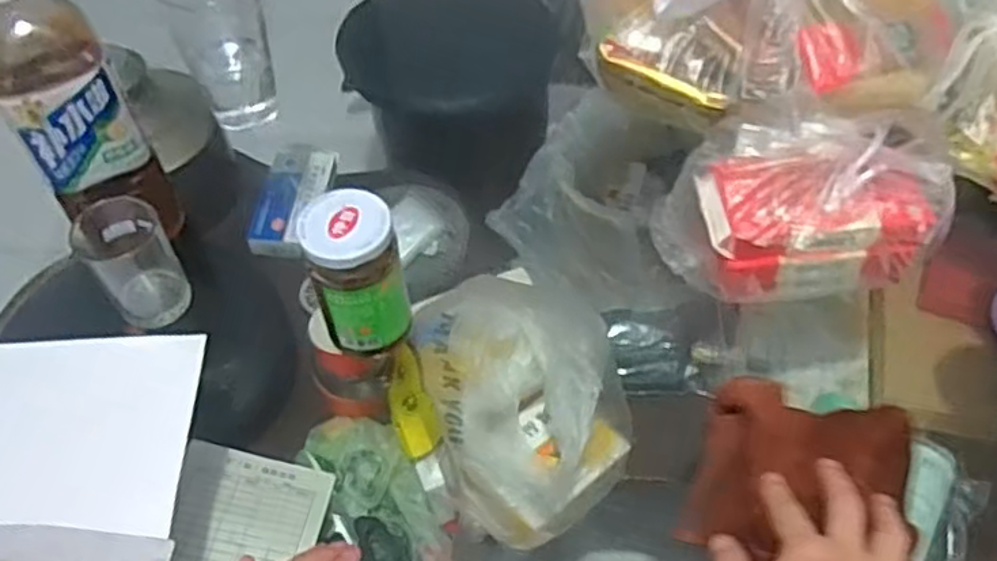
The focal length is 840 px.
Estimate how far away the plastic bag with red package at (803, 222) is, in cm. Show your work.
Edge pixels: (651, 214), (954, 207)
Physical span: about 22.0 cm
Apparent span = sqrt((954 - 651)^2 + (214 - 207)^2) = 303 px
Depth = focal length * physical span / apparent span = 840 * 22.0 / 303 = 61.0 cm
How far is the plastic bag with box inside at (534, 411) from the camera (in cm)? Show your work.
Edge pixels: (477, 275), (553, 541)
Physical span: about 22.7 cm
Apparent span = sqrt((553 - 477)^2 + (541 - 275)^2) = 277 px
Depth = focal length * physical span / apparent span = 840 * 22.7 / 277 = 68.8 cm
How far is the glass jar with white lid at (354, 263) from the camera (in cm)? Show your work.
Edge pixels: (335, 189), (373, 354)
Physical span: about 11.4 cm
Apparent span = sqrt((373 - 335)^2 + (354 - 189)^2) = 169 px
Depth = focal length * physical span / apparent span = 840 * 11.4 / 169 = 56.7 cm
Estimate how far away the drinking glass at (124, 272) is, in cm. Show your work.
Edge pixels: (94, 202), (178, 322)
Physical span: about 10.7 cm
Apparent span = sqrt((178 - 94)^2 + (322 - 202)^2) = 146 px
Depth = focal length * physical span / apparent span = 840 * 10.7 / 146 = 61.6 cm
